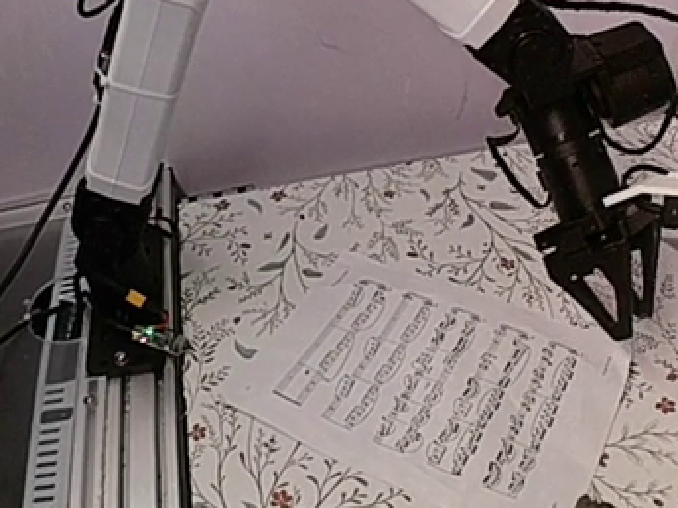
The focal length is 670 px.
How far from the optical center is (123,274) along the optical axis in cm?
57.4

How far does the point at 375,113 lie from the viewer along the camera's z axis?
0.81 m

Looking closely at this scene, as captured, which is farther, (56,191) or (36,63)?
(56,191)

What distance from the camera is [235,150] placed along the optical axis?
2.652ft

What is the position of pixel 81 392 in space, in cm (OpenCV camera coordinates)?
(-22.1, 12.3, 54.6)

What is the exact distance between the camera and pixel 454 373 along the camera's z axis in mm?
544

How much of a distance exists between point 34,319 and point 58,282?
5.5 centimetres

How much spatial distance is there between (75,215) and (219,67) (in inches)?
11.49

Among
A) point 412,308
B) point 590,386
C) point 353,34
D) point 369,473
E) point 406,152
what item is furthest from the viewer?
point 406,152

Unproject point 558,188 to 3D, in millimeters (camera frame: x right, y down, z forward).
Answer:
(166, -48, 487)

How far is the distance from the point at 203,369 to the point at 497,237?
12.49 inches

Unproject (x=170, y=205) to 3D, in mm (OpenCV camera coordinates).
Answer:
(-193, -55, 754)

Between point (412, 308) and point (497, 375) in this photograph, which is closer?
point (497, 375)

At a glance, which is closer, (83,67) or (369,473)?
(369,473)

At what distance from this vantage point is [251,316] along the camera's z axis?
2.002 feet

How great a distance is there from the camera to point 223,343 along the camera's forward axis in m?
0.59

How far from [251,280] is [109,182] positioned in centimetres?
19.0

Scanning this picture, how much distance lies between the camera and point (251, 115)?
781 millimetres

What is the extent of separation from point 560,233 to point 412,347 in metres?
0.17

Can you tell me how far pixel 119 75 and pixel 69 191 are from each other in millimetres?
374

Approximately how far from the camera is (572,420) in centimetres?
49.8

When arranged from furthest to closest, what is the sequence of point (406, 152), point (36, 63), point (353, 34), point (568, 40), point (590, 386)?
point (406, 152)
point (353, 34)
point (36, 63)
point (590, 386)
point (568, 40)

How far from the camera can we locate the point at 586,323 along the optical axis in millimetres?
571
